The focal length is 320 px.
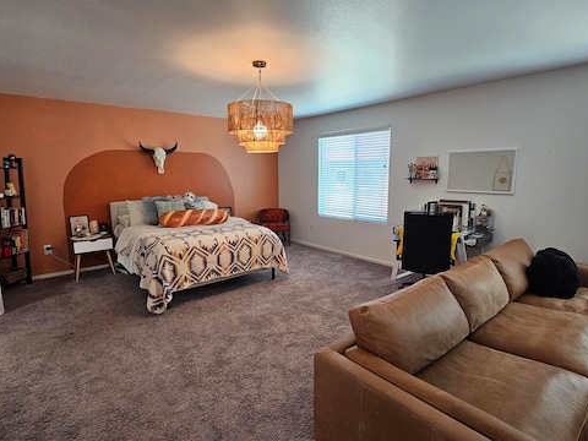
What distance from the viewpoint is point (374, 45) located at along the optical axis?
252cm

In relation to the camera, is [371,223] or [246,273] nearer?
[246,273]

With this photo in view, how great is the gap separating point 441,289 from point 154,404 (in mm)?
1920

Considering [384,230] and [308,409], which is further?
[384,230]

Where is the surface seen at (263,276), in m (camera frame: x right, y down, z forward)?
(-0.43, 0.79, 4.51)

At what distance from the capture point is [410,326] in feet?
5.14

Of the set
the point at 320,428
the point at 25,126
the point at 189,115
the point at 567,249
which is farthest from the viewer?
the point at 189,115

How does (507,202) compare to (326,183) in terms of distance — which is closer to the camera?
(507,202)

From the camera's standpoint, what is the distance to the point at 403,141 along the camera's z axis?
14.9 ft

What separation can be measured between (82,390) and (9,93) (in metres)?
3.89

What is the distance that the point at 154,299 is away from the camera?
3.23 meters

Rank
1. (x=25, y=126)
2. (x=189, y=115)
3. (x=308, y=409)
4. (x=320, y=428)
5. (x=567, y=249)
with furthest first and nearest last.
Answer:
1. (x=189, y=115)
2. (x=25, y=126)
3. (x=567, y=249)
4. (x=308, y=409)
5. (x=320, y=428)

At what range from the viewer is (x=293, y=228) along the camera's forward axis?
6633 millimetres

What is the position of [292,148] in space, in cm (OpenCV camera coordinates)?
(-4, -143, 637)

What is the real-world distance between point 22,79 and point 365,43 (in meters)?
3.53

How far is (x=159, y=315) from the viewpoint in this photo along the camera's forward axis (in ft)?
10.7

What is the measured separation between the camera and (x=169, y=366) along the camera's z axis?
7.89 ft

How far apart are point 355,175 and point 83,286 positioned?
4.23 metres

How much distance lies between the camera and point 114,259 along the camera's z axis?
15.9 ft

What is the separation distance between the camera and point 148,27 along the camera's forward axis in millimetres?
2159

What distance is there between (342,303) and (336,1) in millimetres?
2783

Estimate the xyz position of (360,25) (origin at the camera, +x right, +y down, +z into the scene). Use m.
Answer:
(0.45, -1.33, 2.17)

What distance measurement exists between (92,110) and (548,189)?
582 cm
